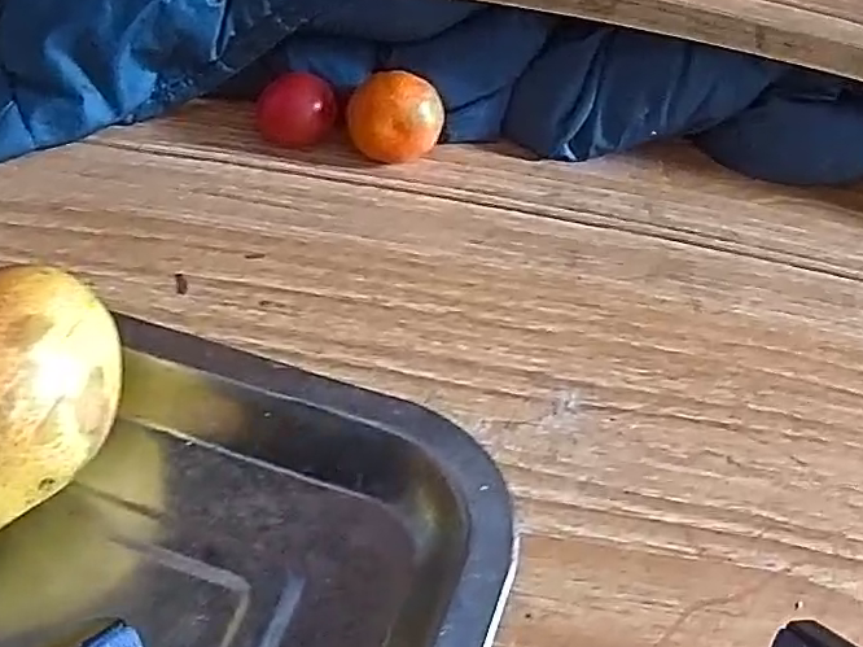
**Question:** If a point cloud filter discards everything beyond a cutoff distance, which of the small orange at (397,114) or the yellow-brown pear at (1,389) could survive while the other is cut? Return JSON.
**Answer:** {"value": "the yellow-brown pear"}

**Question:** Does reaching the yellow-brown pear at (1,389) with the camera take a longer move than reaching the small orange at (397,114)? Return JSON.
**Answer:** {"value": "no"}

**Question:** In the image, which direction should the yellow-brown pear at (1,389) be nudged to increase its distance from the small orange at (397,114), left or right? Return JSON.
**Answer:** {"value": "left"}

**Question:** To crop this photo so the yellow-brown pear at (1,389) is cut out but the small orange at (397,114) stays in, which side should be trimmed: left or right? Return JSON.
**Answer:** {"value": "left"}

